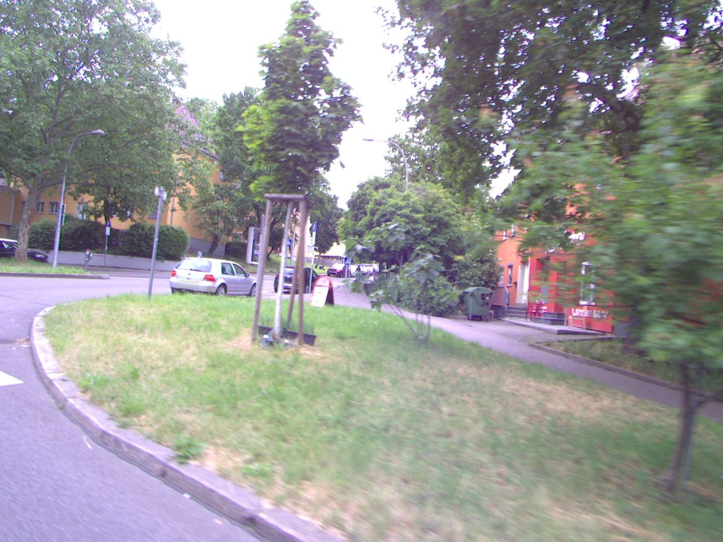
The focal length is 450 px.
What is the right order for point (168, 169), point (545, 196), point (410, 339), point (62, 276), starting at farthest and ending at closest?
point (168, 169), point (62, 276), point (410, 339), point (545, 196)

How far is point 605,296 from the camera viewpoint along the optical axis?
3014mm

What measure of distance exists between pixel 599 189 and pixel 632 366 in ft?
25.7

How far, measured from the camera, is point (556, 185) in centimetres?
365

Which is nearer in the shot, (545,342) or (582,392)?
(582,392)

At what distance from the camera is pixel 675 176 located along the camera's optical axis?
2.33 metres

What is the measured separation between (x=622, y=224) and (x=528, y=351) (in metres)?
8.59

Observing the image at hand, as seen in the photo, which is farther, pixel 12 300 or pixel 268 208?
pixel 12 300

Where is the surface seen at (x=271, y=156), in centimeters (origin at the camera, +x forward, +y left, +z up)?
(729, 143, 177)

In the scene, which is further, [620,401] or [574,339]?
[574,339]

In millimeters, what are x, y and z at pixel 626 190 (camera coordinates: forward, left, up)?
(3224, -1972, 576)

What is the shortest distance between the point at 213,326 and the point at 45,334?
7.56 feet

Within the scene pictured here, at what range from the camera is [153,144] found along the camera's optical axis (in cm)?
2603

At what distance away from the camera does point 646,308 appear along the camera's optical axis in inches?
105

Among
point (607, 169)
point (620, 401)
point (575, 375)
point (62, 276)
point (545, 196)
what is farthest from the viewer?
point (62, 276)

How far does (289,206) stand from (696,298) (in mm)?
5773

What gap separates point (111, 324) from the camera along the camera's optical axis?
7.51 m

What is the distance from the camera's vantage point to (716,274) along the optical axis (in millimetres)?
2363

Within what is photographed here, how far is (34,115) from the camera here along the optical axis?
2223 centimetres

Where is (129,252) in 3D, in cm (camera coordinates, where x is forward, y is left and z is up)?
(3862, 1936, 145)

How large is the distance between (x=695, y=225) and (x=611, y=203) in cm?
91

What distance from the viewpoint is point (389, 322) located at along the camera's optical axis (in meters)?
11.9

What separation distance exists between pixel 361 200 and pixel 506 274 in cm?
946
